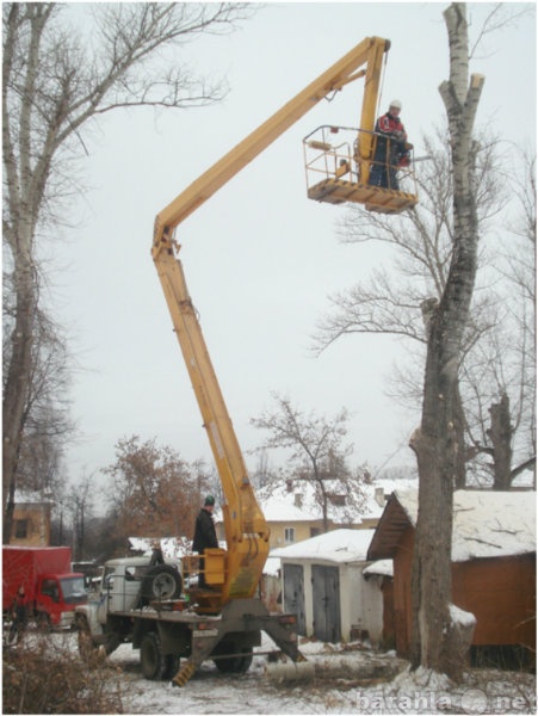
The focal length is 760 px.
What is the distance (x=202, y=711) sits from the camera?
10.7 metres

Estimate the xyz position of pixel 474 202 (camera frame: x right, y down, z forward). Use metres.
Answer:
(3.59, -2.73, 13.28)

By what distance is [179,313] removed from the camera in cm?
1469

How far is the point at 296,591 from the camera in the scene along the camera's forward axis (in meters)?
23.2

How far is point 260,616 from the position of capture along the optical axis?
1321 centimetres

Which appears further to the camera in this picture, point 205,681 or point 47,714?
point 205,681

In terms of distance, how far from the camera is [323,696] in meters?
11.1

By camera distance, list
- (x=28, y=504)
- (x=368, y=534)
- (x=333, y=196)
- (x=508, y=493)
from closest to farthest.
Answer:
(x=333, y=196) < (x=508, y=493) < (x=368, y=534) < (x=28, y=504)

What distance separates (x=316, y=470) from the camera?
36.2 metres

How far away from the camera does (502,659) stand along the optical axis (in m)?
15.5

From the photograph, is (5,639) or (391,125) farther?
(391,125)

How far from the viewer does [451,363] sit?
13.0 metres

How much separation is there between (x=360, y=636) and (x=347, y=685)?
8456mm

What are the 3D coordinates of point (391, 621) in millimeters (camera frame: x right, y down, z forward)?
(3038, 6503, 18750)

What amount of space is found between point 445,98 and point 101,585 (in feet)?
39.5

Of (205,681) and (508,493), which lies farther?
(508,493)

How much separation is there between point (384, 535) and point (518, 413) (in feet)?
42.2

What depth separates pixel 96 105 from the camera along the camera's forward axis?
14031mm

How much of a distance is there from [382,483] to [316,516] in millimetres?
12243

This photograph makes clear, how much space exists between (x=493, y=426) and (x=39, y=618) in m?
19.6

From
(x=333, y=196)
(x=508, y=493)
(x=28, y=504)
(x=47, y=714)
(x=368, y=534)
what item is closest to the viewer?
(x=47, y=714)

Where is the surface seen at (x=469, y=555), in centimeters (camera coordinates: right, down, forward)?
(413, 407, 1562)

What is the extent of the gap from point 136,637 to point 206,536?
9.04 feet
